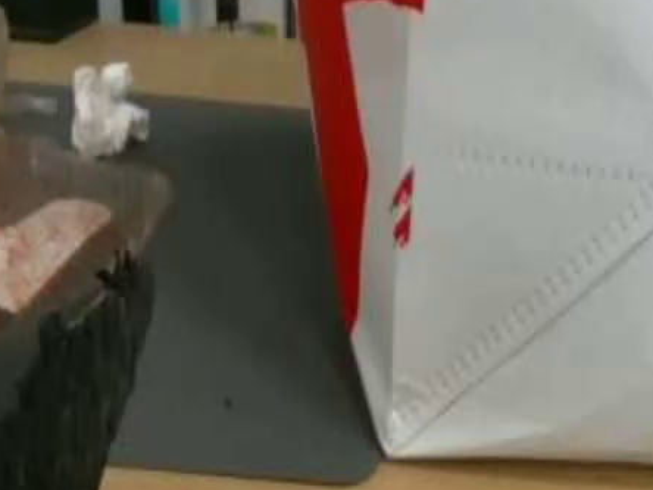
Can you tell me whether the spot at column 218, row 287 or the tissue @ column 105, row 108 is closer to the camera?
The spot at column 218, row 287
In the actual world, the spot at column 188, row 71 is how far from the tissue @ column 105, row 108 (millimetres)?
193 mm
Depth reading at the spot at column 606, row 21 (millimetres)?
242 mm
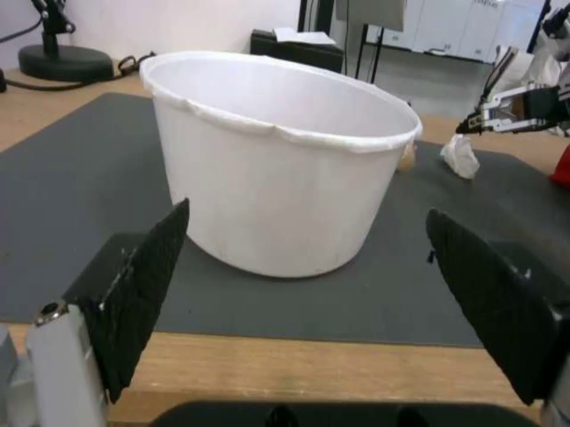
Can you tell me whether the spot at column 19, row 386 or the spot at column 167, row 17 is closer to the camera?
The spot at column 19, row 386
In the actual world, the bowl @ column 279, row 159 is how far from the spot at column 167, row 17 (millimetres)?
701 mm
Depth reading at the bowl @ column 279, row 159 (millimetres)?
172 mm
